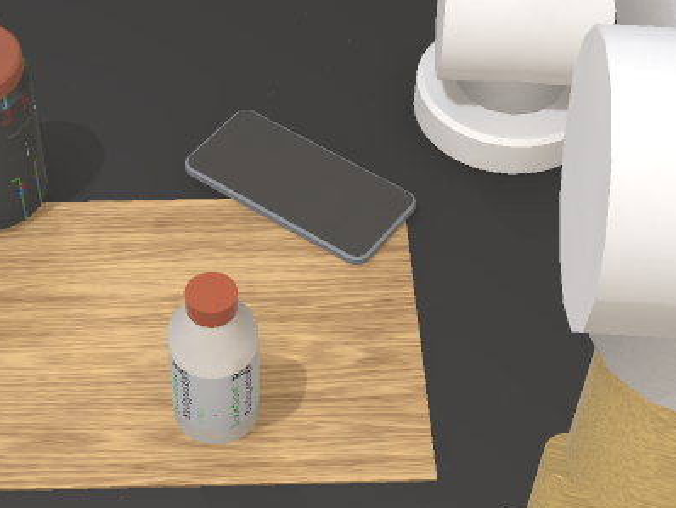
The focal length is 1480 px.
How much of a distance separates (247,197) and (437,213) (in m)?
0.133

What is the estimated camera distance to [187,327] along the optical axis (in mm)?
836

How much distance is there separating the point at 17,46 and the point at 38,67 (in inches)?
7.26

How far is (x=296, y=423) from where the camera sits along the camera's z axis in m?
0.910

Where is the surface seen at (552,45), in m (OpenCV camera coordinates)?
(0.142, -0.139, 0.984)

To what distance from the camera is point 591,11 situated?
0.975 meters

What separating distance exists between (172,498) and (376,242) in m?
0.231

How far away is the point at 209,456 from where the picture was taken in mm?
892

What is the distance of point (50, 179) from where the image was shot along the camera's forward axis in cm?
103.9

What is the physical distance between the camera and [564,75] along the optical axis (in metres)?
1.006

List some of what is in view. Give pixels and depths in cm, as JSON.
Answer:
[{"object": "bottle", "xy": [214, 361], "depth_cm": 83.7}, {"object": "phone", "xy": [301, 186], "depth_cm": 102.9}]

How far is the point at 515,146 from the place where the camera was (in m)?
1.032

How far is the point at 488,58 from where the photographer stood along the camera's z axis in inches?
39.10

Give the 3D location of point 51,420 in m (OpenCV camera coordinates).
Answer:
(-0.175, 0.102, 0.904)
